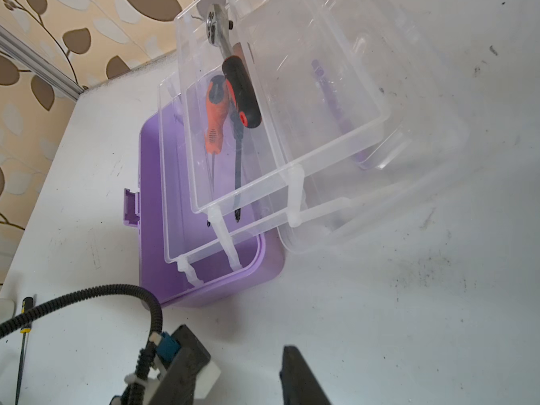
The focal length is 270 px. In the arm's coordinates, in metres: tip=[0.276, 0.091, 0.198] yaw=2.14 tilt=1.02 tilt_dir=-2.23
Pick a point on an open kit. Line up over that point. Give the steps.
Open kit: pixel (218, 283)
Where the gripper would land: (334, 355)
Gap right in the picture: about -0.085 m
Gap up in the picture: about 0.058 m
Picture right, in the arm's axes = (cos(yaw), sin(yaw)) = (cos(2.14), sin(2.14)) = (-0.539, 0.842)
Picture up, in the arm's axes = (-sin(yaw), cos(yaw)) = (-0.842, -0.539)
Move = gap right * picture right + gap up * picture up = -0.085 * (-0.539, 0.842) + 0.058 * (-0.842, -0.539) = (-0.003, -0.103) m
Target = tip + move = (0.276, 0.091) + (-0.003, -0.103) = (0.273, -0.012) m
Length of the move = sqrt((-0.003)^2 + (-0.103)^2) = 0.103 m
Lined up to begin with (within 0.02 m)? 0.103 >= 0.02, so no
